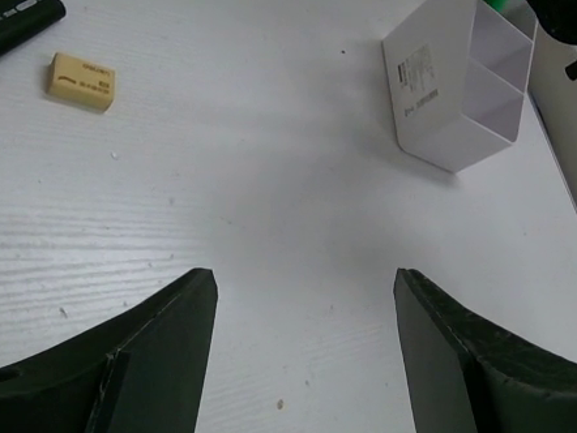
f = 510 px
Q: I want to know how far the point at (251, 205) is from the camera. Give it in millimeters. Reply in plain English.
A: The point at (251, 205) is at a depth of 345 mm.
Q: Give me the depth of the point at (51, 136). Give it in millimeters. Reply in plain English.
A: Looking through the camera, the point at (51, 136) is about 281 mm away.
Q: Roughly how far is the point at (102, 149) from the point at (213, 119) in the actual scene? Give it in millimeters. Reply in plain English.
A: The estimated distance from the point at (213, 119) to the point at (102, 149) is 84 mm.
Q: Work out how far the point at (106, 149) is from the camera's viewpoint. Give it in millimeters. Reply in plain English.
A: In this image, the depth of the point at (106, 149) is roughly 297 mm.
Q: Give the depth of the point at (102, 149) relative to the camera. Give it in millimeters. Reply in plain English.
A: By my estimate, the point at (102, 149) is 296 mm from the camera.
Q: Give me the depth of the point at (213, 119). Give it in millimeters. Reply in plain English.
A: By my estimate, the point at (213, 119) is 354 mm from the camera.
Q: Tell me the distance between the camera and the point at (176, 142). Give it in millimeters. Reply in plain English.
A: From where the picture was taken, the point at (176, 142) is about 328 mm away.
